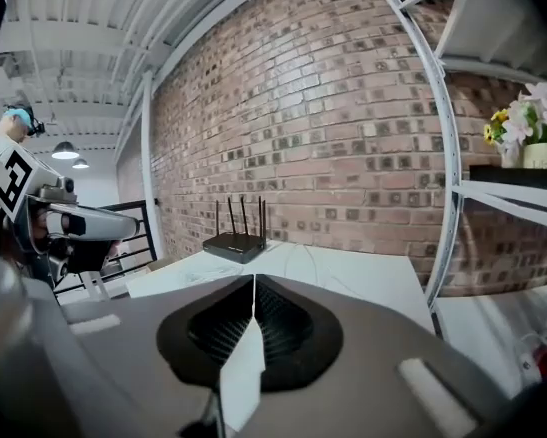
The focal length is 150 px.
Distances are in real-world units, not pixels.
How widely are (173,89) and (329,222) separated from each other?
5.548ft

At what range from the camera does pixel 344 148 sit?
48.9cm

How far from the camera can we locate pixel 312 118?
1.671 feet

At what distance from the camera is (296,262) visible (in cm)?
53.4

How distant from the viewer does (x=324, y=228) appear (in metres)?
0.60

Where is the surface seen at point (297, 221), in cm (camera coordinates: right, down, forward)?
(10.4, 1.1, 65.9)

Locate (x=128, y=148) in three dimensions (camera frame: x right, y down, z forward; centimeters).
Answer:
(-299.9, -140.1, 209.7)

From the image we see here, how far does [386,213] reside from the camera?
0.47m

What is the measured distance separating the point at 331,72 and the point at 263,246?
2.458 ft

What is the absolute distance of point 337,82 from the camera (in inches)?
16.44

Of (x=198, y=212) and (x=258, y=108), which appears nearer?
(x=258, y=108)

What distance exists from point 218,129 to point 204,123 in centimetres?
16.7

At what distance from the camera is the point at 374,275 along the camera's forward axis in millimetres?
408

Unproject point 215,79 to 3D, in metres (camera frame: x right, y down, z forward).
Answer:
(-0.349, -0.874, 0.672)

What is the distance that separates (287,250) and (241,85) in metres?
0.86

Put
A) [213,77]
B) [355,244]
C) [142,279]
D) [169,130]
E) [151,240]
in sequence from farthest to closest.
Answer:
[151,240], [169,130], [213,77], [355,244], [142,279]

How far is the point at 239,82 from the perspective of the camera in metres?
0.61

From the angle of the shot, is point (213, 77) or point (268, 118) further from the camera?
point (213, 77)

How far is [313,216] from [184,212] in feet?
3.53

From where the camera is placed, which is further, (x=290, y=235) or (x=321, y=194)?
(x=290, y=235)

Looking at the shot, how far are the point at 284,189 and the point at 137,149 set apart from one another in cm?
266.0

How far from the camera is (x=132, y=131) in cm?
181.4

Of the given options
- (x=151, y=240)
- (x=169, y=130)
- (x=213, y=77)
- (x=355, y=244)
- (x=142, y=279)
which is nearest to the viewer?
(x=142, y=279)
